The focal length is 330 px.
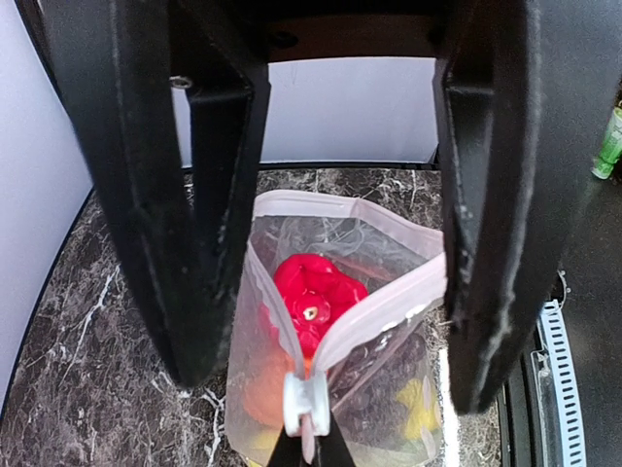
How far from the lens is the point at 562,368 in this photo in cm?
31.9

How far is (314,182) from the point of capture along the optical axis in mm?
558

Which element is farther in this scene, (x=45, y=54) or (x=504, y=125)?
(x=45, y=54)

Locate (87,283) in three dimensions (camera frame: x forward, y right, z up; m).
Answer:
(0.467, -0.354, -0.080)

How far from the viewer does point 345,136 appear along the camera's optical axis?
2.015 feet

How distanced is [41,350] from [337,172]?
0.585m

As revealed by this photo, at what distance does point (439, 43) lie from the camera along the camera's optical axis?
0.220 ft

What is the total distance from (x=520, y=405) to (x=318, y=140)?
1.813ft

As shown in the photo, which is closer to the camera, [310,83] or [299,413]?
[299,413]

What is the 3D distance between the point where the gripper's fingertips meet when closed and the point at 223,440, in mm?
307

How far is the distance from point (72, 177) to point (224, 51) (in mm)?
703

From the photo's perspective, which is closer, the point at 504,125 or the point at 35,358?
the point at 504,125

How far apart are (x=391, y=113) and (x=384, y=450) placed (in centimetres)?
52.8

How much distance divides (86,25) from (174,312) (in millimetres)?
39

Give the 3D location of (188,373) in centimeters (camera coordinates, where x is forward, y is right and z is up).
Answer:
(4.6, -1.8, -2.1)

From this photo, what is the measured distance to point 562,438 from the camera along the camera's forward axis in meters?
0.266

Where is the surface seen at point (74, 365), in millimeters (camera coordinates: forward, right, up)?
(382, -334, -190)

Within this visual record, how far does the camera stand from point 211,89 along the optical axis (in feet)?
0.231

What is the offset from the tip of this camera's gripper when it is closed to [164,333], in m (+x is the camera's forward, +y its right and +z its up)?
(-0.051, -0.021, 0.041)

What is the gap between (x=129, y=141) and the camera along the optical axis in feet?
0.109

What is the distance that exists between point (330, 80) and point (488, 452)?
58.4 centimetres

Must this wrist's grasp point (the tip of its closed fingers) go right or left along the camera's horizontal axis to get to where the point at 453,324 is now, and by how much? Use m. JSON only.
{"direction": "right", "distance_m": 0.023}

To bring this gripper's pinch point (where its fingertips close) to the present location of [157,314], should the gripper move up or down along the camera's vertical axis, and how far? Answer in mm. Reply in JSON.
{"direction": "up", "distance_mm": 43}

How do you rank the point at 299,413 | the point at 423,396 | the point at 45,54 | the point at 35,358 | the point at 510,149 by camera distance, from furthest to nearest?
the point at 45,54, the point at 35,358, the point at 423,396, the point at 299,413, the point at 510,149

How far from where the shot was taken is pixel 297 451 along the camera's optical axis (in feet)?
0.210

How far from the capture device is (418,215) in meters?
0.495

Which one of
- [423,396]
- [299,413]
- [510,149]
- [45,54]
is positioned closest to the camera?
[510,149]
